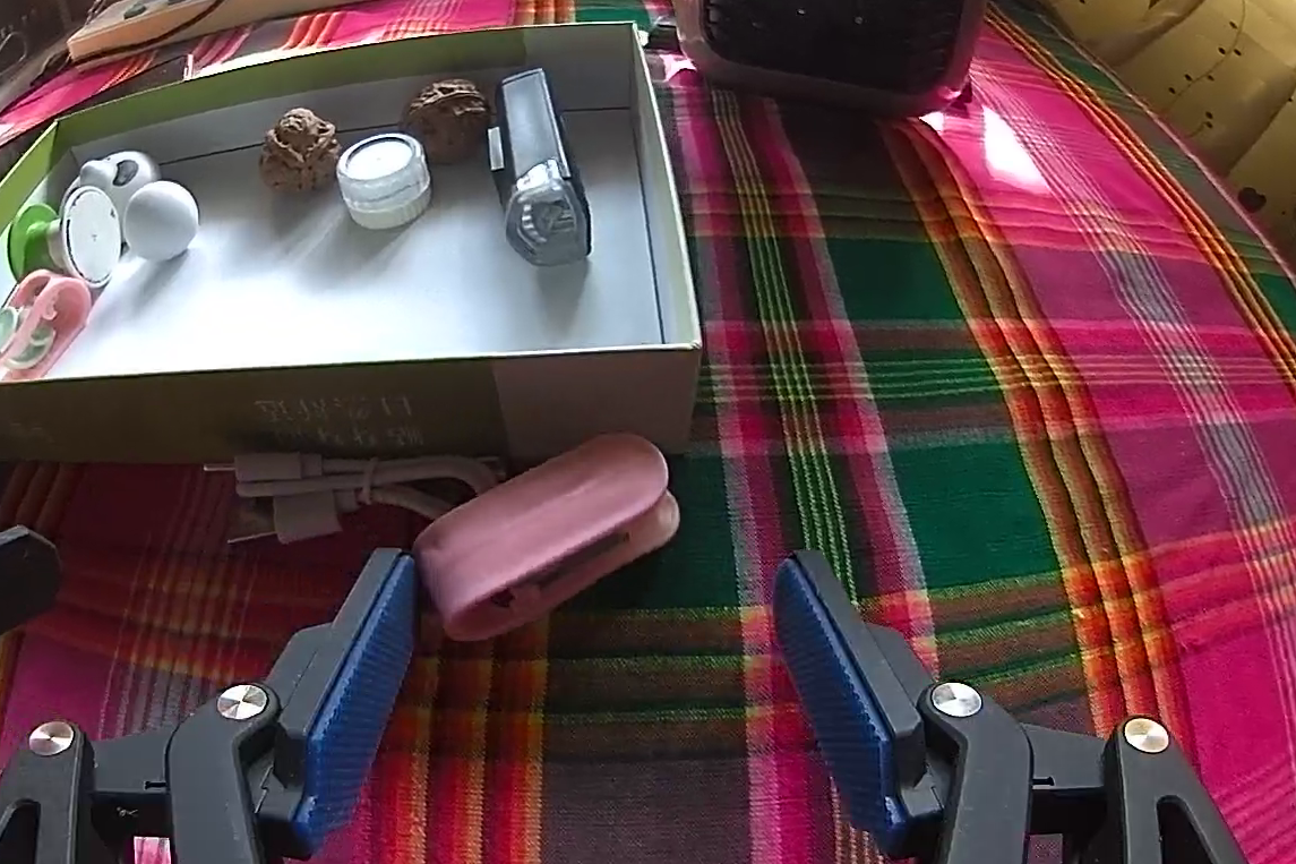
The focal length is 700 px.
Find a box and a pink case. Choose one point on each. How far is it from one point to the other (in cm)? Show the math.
Box: pixel (298, 328), depth ≈ 17.5 cm
Pink case: pixel (555, 528), depth ≈ 11.5 cm
Offset in the image plane ≈ 8.2 cm
Depth offset = 17.5 - 11.5 = 6.0 cm
Distance = √(offset in the image plane² + depth offset²) = √(8.2² + 6.0²) = 10.2 cm
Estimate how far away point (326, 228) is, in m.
0.201
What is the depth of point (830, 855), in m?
0.095
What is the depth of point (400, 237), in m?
0.196
